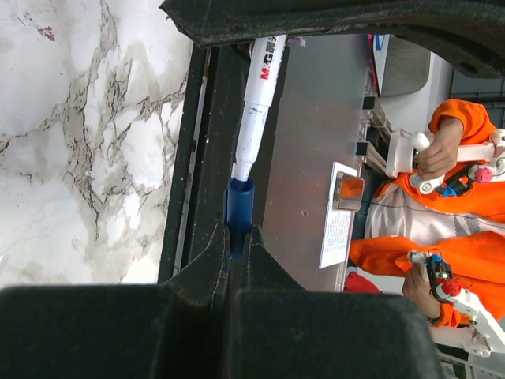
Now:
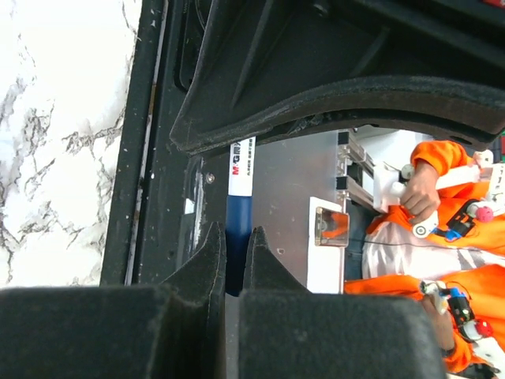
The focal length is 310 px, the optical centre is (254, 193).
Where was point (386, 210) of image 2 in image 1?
[395, 176]
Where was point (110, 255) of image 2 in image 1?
[170, 215]
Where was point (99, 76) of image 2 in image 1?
[168, 37]
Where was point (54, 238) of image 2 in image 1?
[130, 200]
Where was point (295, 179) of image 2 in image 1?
[323, 144]
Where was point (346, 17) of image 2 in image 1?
moved
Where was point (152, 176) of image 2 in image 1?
[207, 141]
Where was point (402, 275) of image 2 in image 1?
[399, 237]
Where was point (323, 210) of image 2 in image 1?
[344, 175]
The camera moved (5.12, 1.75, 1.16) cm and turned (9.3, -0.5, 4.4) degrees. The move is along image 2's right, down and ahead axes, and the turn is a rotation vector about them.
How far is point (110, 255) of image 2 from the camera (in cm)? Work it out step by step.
In image 1: (170, 215)
Lens distortion: small
Corrected for the turn = (170, 215) rotated by (-9.3, 0.5, -4.4) degrees = (175, 273)
Shift in x = 175 - 110 = 65 px
Pixels from centre = 175 - 254 = -79 px
Depth = (focal length × move right - pixels from centre × move ahead) / shift = (310 × 5.12 - (-79) × 1.16) / 65 = (1587.2 - (-91.64)) / 65 = 1678.84 / 65 = 25.8 cm
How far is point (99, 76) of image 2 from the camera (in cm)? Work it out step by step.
In image 1: (168, 37)
Lens distortion: small
Corrected for the turn = (168, 37) rotated by (-9.3, 0.5, -4.4) degrees = (167, 102)
Shift in x = 167 - 99 = 68 px
Pixels from centre = 167 - 254 = -87 px
Depth = (focal length × move right - pixels from centre × move ahead) / shift = (310 × 5.12 - (-87) × 1.16) / 68 = (1587.2 - (-100.92)) / 68 = 1688.12 / 68 = 24.8 cm
